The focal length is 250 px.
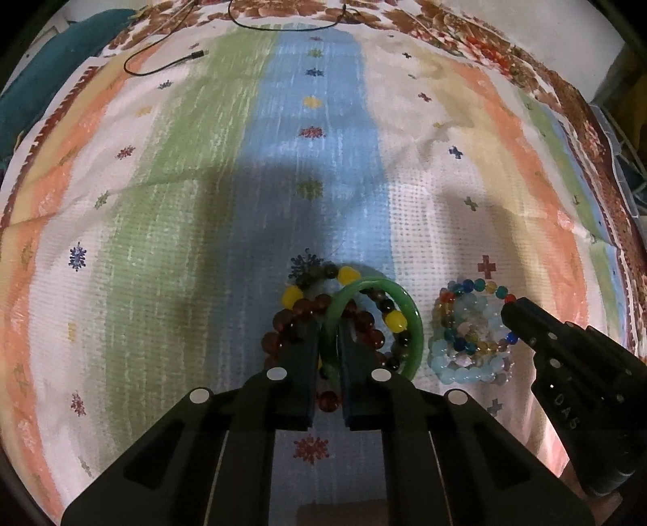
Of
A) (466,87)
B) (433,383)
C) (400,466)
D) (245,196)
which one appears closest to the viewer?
(400,466)

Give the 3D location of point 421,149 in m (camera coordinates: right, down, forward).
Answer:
(0.087, -0.109, 0.200)

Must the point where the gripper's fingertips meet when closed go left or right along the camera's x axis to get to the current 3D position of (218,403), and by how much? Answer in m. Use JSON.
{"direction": "left", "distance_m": 0.034}

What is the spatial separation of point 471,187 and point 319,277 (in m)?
0.162

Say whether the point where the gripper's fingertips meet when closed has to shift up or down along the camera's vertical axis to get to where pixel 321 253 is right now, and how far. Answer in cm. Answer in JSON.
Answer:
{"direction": "up", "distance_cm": 4.3}

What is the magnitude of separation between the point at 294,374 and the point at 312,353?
0.045 ft

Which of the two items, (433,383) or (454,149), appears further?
(454,149)

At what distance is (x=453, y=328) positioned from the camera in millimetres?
147

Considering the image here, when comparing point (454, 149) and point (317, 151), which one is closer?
point (317, 151)

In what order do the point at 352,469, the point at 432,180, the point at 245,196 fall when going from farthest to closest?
the point at 432,180 → the point at 245,196 → the point at 352,469

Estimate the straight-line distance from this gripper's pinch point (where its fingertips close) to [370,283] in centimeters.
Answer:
3.6

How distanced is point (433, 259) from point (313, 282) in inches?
3.39

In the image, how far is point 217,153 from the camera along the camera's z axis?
17.1cm

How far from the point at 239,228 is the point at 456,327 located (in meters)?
0.159

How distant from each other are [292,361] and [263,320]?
6.2cm

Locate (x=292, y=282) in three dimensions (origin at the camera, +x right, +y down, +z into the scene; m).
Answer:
(-0.021, 0.009, 0.152)

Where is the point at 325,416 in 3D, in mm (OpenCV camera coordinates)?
(-1, 89, 130)

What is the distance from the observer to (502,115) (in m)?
0.273

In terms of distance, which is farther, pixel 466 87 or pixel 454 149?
pixel 466 87

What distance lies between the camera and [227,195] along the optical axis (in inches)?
6.34

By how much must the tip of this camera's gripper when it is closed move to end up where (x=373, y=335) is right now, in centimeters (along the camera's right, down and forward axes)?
(2.6, 0.4, 0.4)

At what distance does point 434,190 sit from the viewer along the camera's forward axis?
0.604 ft

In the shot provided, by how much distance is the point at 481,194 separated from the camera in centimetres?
19.2

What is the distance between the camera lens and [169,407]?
0.112m

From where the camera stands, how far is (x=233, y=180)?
16.5 cm

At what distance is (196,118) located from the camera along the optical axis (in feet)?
0.594

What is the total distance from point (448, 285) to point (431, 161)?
0.369 feet
